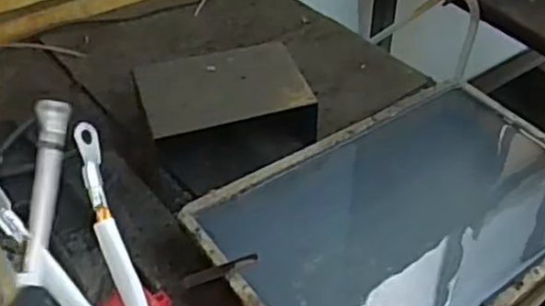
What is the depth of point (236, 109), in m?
0.84
